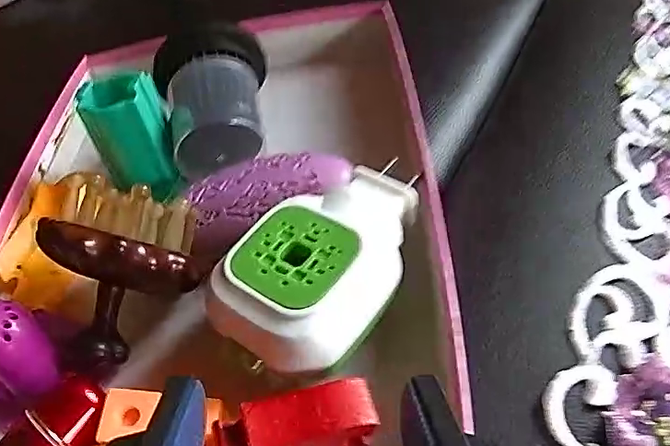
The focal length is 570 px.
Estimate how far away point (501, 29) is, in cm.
33.0
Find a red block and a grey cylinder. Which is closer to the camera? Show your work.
Red block: pixel (322, 427), depth ≈ 14.9 cm
Grey cylinder: pixel (214, 93), depth ≈ 24.5 cm
Compare the depths: 14.9 < 24.5
Closer to the camera: red block
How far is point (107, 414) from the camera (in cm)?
17.2
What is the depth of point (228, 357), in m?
0.20
